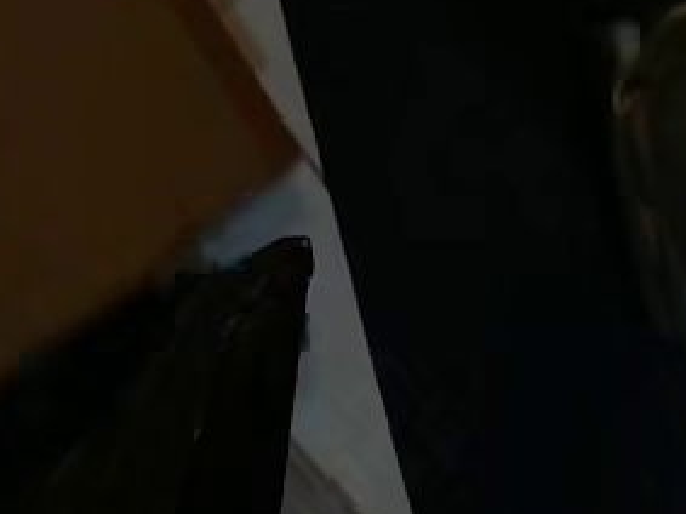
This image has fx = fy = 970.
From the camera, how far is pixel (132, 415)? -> 8.3 centimeters
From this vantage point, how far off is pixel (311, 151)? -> 68.5 centimeters
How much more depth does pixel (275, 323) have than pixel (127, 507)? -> 2.4 centimeters
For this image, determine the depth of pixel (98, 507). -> 7.5 centimeters
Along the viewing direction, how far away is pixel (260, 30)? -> 64.9 centimeters
